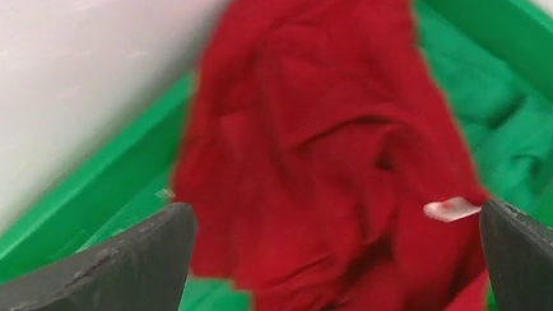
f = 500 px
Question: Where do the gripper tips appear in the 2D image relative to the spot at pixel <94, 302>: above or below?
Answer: Above.

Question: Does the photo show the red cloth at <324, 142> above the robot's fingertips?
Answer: Yes.

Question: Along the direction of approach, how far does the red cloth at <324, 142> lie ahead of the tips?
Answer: Roughly 96 millimeters.

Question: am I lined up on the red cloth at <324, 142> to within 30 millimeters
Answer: No.

